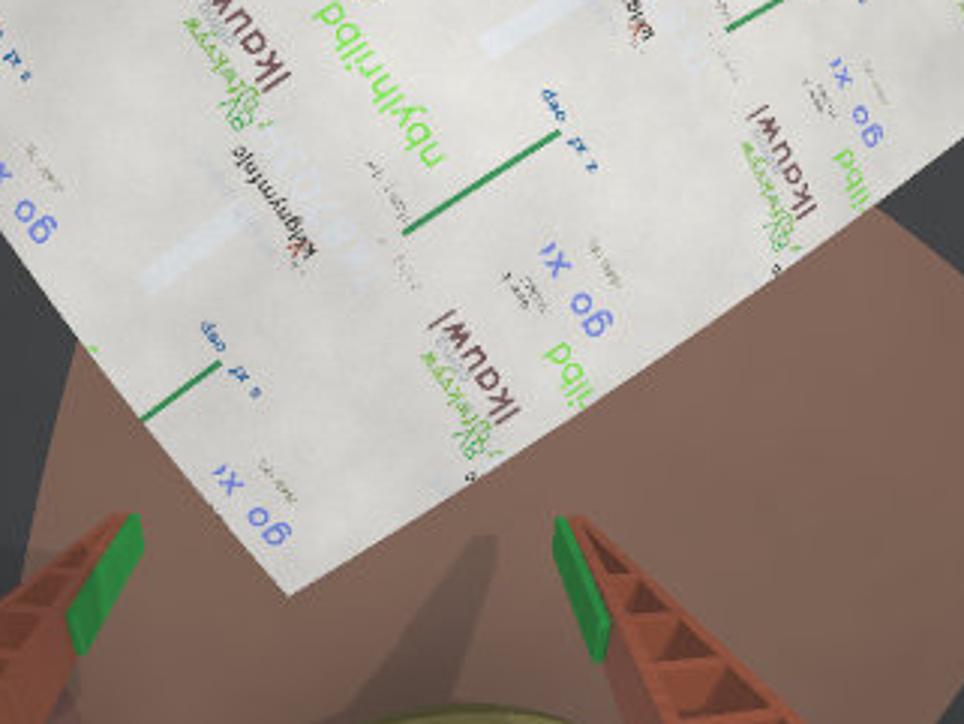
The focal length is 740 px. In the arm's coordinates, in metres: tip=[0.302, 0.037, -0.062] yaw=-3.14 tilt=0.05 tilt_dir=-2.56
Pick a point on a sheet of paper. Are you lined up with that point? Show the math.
Sheet of paper: at (427, 133)
Spot straight below the gripper: (346, 481)
Error right in the image ≈ 0.019 m
Error up in the image ≈ 0.086 m
Image right, in the arm's axes = (cos(yaw), sin(yaw)) = (cos(-3.14), sin(-3.14)) = (-1.000, -0.002)
Image up, in the arm's axes = (-sin(yaw), cos(yaw)) = (0.002, -1.000)
Move = error right · image right + error up · image up = 0.019 · (-1.000, -0.002) + 0.086 · (0.002, -1.000) = (-0.019, -0.086) m
Target = tip + move = (0.302, 0.037) + (-0.019, -0.086) = (0.283, -0.049) m
Distance to move = √((-0.019)² + (-0.086)²) = 0.088 m
Lined up (within 0.02 m)? 0.088 ≥ 0.02, so no
